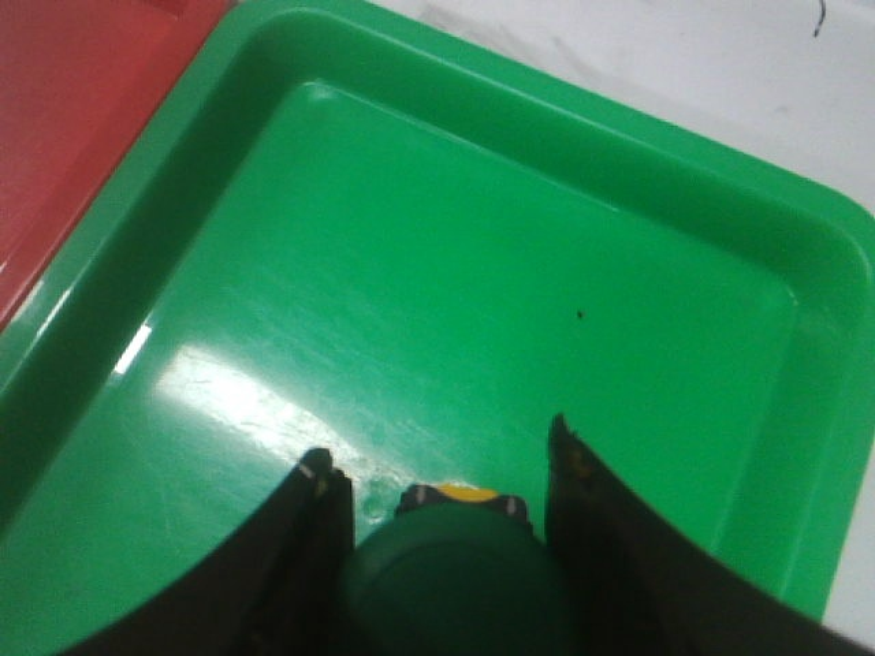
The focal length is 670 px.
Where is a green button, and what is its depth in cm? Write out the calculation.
Position in the image: (451, 581)
Edge pixels: (343, 578), (563, 578)
Size in the image = 563 - 343 = 220 px
Real size ≈ 3.1 cm
Distance = focal length · real size / size in the image = 670 · 3.1 / 220 = 9.4 cm
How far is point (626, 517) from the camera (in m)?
0.086
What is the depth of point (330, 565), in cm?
9.9
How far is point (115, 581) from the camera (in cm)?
22.3
